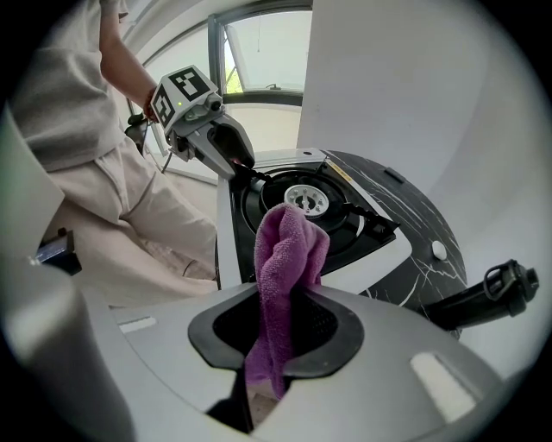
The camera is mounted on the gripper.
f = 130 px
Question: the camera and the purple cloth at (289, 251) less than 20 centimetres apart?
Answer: yep

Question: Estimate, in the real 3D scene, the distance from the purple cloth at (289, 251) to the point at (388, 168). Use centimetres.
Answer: 70.0 centimetres

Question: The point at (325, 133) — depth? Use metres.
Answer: 0.693 metres

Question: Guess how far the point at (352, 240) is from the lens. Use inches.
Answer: 5.9 inches

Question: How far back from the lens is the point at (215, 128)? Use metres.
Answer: 0.188 metres

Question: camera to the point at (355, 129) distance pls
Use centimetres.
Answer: 60.5 centimetres

